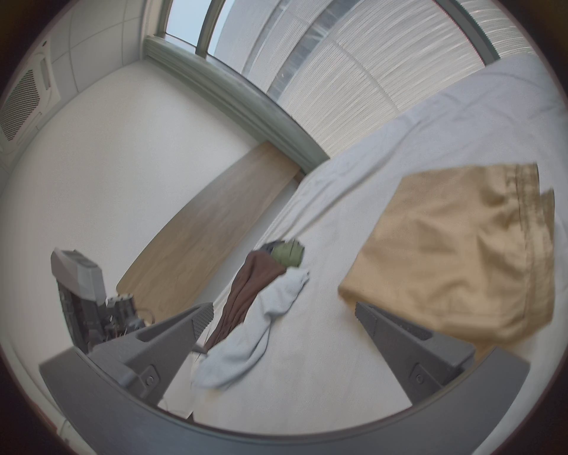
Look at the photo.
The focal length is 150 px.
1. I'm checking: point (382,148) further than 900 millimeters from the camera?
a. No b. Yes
a
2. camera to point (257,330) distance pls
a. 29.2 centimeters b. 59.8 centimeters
a
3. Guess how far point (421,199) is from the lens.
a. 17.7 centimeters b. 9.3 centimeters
a
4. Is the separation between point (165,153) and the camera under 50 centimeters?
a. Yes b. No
b
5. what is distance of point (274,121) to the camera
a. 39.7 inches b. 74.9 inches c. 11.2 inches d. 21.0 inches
a
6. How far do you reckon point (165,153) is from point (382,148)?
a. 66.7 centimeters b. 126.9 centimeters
b
